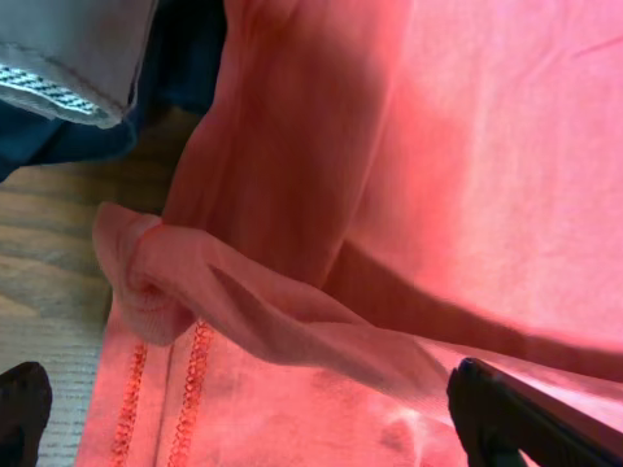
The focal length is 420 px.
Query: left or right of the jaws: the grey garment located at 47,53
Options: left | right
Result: left
